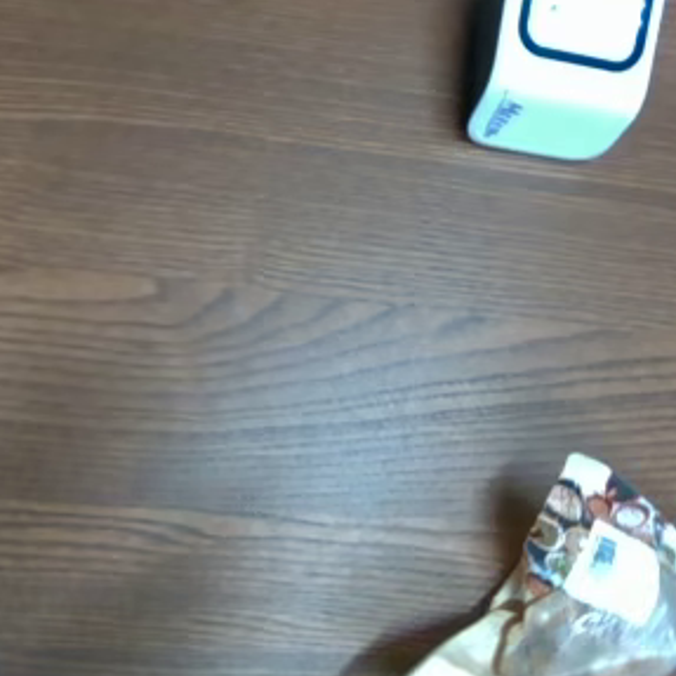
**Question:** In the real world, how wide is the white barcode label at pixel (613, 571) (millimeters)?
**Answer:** 43

